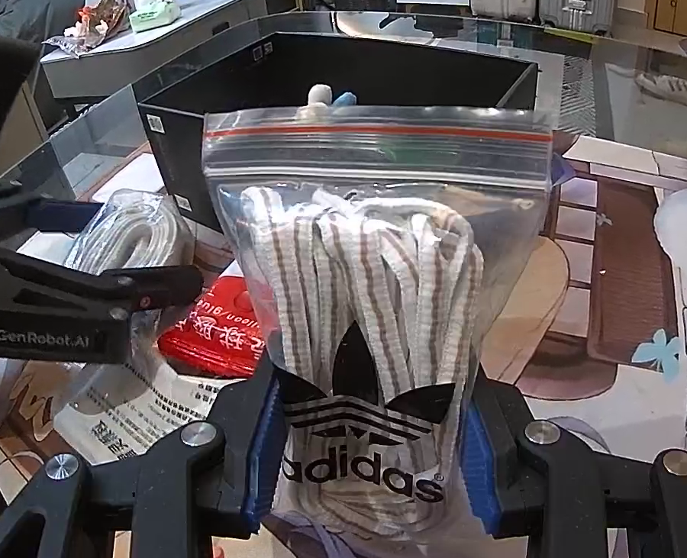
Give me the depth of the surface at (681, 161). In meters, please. Roughly 0.257 meters
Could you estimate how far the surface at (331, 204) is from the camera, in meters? Roughly 0.100 meters
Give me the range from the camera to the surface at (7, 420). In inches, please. Roughly 6.9 inches
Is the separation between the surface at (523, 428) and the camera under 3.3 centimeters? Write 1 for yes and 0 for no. 0
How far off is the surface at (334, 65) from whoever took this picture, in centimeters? Roughly 27.2 centimeters
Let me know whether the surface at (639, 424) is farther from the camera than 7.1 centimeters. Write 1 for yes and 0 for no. 1
